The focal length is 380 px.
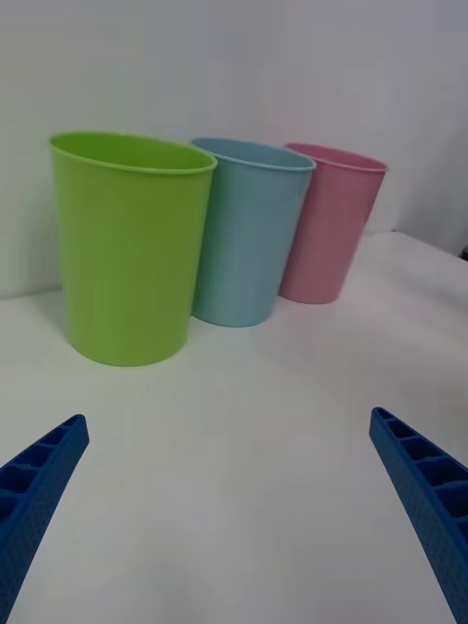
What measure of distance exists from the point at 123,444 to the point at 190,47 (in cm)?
46.5

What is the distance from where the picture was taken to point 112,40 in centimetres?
40.8

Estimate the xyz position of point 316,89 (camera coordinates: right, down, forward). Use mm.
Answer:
(142, -382, 646)

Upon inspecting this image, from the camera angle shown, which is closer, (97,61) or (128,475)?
(128,475)

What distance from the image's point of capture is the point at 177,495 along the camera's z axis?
1.022 ft

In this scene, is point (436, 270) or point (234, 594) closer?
point (234, 594)

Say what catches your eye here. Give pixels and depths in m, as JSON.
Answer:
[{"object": "lime green bin", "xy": [128, 248], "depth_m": 0.348}]

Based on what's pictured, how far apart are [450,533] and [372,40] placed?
0.82 m

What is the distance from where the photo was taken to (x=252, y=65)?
1.780 feet

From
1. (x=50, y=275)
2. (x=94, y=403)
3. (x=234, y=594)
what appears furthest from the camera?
(x=50, y=275)

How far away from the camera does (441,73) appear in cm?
85.6

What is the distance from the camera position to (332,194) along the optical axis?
1.807ft

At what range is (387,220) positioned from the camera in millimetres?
1054

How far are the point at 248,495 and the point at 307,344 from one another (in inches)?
10.11

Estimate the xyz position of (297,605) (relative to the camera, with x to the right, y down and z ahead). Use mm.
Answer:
(46, 207, 269)

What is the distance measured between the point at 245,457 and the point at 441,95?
3.196 feet

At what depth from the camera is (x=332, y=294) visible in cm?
65.8

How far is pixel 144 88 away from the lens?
457 mm
